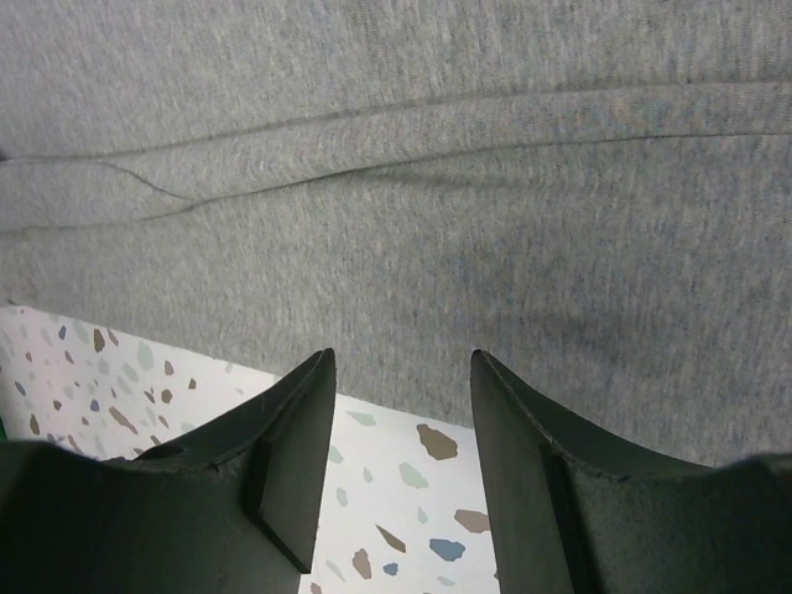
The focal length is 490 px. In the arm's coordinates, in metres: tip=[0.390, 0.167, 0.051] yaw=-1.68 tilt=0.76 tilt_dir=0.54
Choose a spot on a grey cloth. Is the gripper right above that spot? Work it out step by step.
Grey cloth: pixel (405, 185)
Going straight down, the gripper lands at: (453, 326)
Error right in the picture ≈ -0.019 m
Error up in the picture ≈ 0.051 m
Picture right, in the arm's axes = (cos(yaw), sin(yaw)) = (cos(-1.68), sin(-1.68)) = (-0.109, -0.994)
Picture up, in the arm's axes = (-sin(yaw), cos(yaw)) = (0.994, -0.109)
Move = error right × picture right + error up × picture up = -0.019 × (-0.109, -0.994) + 0.051 × (0.994, -0.109) = (0.053, 0.013) m
Goal = tip + move = (0.390, 0.167) + (0.053, 0.013) = (0.443, 0.180) m
Distance to move = √(0.053² + 0.013²) = 0.055 m
Lined up (within 0.02 m)? 0.055 ≥ 0.02, so no
